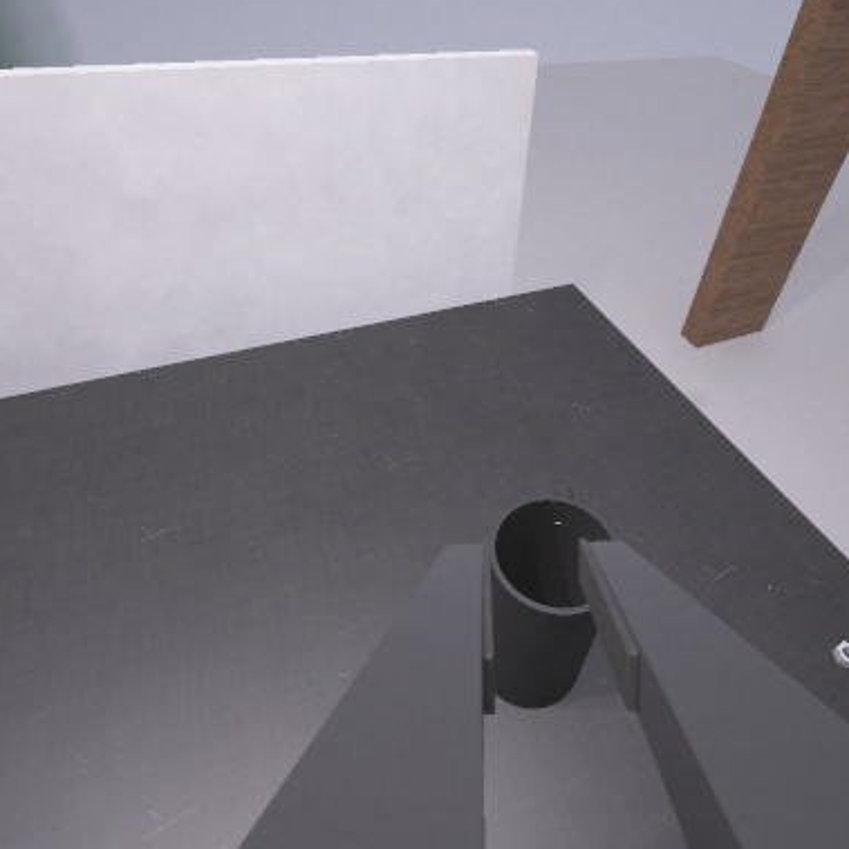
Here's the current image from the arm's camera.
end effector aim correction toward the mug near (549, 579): Right 1.2 in and down 4.4 in
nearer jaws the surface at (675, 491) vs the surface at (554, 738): The surface at (554, 738)
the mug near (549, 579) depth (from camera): 14.0 in
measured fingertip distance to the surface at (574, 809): 10.3 in
